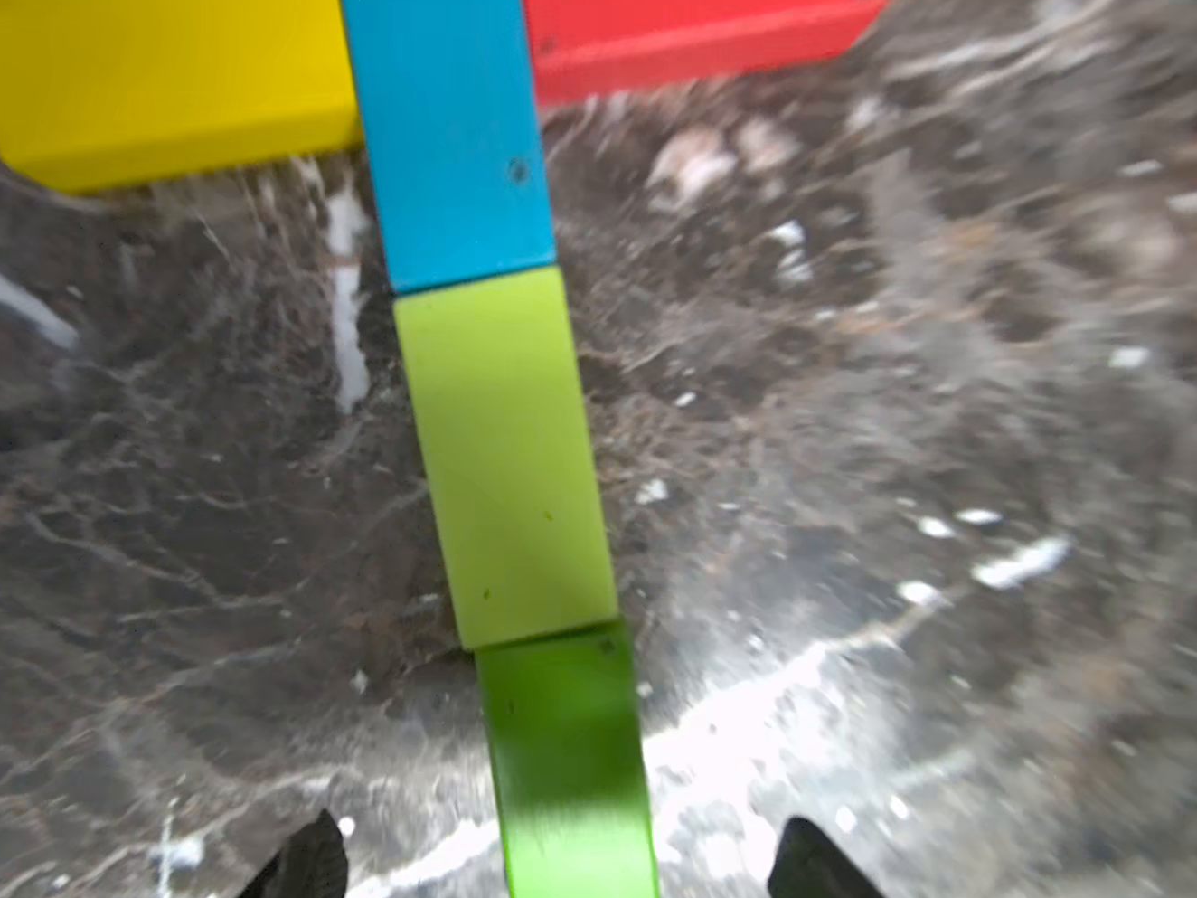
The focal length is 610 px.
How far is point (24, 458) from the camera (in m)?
0.121
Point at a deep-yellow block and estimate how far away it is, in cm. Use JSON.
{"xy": [142, 79], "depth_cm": 10.0}
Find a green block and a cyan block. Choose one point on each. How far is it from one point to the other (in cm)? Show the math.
Green block: pixel (485, 335), depth ~ 10.6 cm
Cyan block: pixel (438, 30), depth ~ 10.0 cm
Difference in the image plane ~ 4.6 cm
Depth difference = 10.6 - 10.0 = 0.6 cm
Distance = sqrt(difference in the image plane**2 + depth difference**2) = sqrt(4.6**2 + 0.6**2) = 4.6 cm
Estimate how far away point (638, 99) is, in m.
0.116
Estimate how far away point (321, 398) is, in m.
0.121
